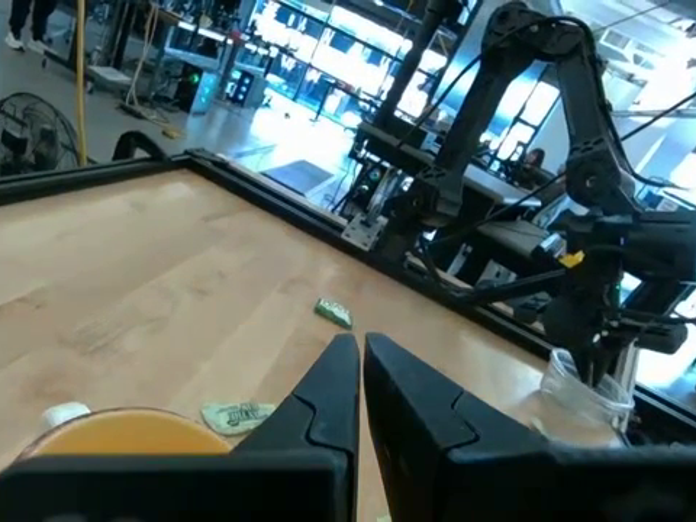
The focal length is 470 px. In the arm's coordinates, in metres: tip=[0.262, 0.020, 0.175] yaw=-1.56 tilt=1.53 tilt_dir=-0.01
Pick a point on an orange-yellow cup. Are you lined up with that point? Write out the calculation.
Orange-yellow cup: pixel (123, 429)
Going straight down, the gripper lands: below the picture
Gap right in the picture ≈ -0.046 m
Gap up in the picture ≈ 0.040 m
Picture right, in the arm's axes = (cos(yaw), sin(yaw)) = (cos(-1.56), sin(-1.56)) = (0.011, -1.000)
Picture up, in the arm's axes = (-sin(yaw), cos(yaw)) = (1.000, 0.011)
Move = gap right · picture right + gap up · picture up = -0.046 · (0.011, -1.000) + 0.040 · (1.000, 0.011) = (0.039, 0.046) m
New position = tip + move = (0.262, 0.020) + (0.039, 0.046) = (0.301, 0.066) m
Length of the move = √(0.039² + 0.046²) = 0.060 m
Lined up (within 0.02 m)? 0.060 ≥ 0.02, so no
